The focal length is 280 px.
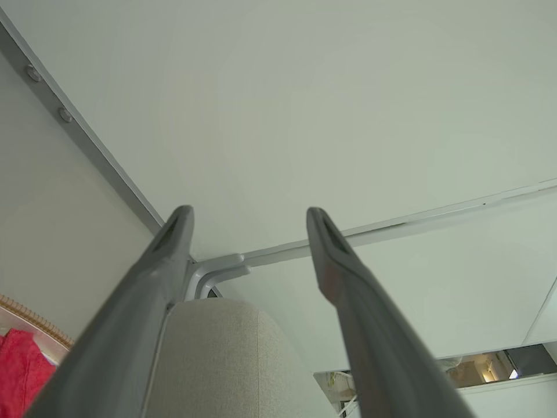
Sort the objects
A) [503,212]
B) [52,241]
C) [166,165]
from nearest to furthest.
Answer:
[52,241]
[166,165]
[503,212]

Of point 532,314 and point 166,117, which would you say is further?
point 532,314

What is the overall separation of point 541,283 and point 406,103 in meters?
0.91

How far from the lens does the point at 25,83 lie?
0.57 meters

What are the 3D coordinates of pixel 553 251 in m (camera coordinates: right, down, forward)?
(0.871, 0.136, 0.949)

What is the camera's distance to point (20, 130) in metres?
0.54

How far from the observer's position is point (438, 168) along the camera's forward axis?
761mm

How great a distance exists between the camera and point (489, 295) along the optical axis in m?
1.09

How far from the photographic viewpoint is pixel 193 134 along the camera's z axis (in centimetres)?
66.4

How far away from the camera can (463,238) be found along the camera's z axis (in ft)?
2.97

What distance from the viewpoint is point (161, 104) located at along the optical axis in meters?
0.61

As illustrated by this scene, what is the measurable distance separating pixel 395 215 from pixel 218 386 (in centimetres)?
65.5

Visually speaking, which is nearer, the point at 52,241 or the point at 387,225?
the point at 52,241

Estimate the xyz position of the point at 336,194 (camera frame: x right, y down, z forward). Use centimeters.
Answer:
(15.9, -4.1, 80.4)

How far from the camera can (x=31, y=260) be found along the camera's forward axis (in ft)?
1.58

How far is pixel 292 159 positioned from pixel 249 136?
126 mm

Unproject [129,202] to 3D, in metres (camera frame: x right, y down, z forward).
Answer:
(-0.465, -0.023, 0.829)

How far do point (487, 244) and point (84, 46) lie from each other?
119.3 centimetres

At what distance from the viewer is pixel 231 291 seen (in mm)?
1035

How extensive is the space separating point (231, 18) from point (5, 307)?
0.60 meters

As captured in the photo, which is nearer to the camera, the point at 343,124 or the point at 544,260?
the point at 343,124

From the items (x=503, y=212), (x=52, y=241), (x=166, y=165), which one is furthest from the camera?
(x=503, y=212)

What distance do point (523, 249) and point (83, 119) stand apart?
131.3cm
